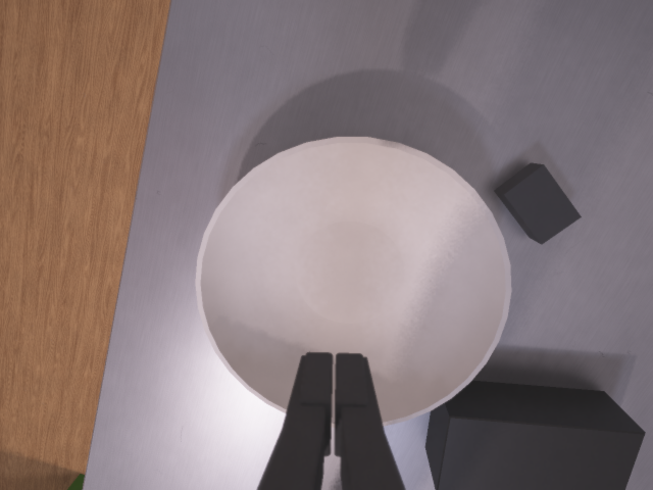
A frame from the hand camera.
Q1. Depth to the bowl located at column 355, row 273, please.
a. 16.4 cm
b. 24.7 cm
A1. b

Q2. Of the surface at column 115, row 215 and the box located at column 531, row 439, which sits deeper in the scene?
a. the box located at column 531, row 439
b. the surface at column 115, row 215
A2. b

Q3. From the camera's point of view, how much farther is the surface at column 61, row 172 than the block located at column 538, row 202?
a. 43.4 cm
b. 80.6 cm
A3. b

